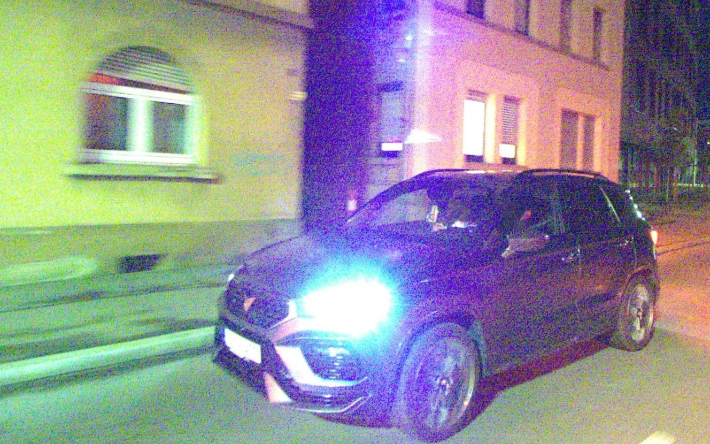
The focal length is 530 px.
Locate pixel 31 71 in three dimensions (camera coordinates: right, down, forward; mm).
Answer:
(-3790, -1706, 6314)

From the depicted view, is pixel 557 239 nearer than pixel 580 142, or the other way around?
pixel 557 239

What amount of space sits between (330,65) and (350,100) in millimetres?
1318

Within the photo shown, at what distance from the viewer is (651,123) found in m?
31.2

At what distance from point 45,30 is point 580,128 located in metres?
13.4

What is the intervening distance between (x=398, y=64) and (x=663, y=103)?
29957 mm

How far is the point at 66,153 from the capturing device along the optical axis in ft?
21.8

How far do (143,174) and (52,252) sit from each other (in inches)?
54.4

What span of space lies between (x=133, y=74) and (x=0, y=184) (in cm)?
207

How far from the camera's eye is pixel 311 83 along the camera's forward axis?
13.7 meters

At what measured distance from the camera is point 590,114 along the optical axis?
1531cm

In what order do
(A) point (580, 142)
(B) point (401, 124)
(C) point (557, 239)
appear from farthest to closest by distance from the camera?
(A) point (580, 142) > (B) point (401, 124) > (C) point (557, 239)

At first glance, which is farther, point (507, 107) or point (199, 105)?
point (507, 107)

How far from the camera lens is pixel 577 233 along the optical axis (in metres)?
4.22

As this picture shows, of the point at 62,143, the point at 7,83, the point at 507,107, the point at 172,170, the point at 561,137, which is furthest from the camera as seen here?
the point at 561,137

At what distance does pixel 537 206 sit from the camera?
4.47 metres

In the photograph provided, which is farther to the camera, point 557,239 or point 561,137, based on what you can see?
point 561,137

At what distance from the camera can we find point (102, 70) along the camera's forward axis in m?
6.98

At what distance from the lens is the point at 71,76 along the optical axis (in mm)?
6579

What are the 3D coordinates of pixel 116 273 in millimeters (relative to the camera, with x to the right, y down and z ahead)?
(-3060, 616, 7069)

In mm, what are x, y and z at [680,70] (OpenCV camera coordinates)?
(23767, -10571, 36819)

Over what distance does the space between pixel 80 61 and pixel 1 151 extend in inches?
53.1

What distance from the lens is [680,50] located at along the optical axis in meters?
37.5
